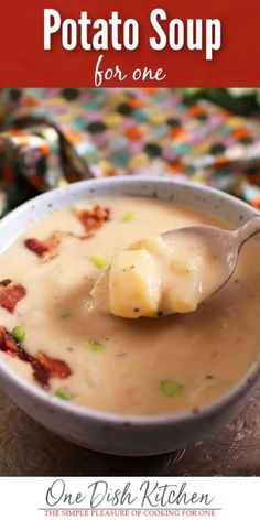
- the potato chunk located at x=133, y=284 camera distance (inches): 17.7
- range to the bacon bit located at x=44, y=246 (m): 0.509
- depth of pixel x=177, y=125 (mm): 658
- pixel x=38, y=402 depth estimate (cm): 43.2
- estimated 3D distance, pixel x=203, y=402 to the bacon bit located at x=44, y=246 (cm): 11.8
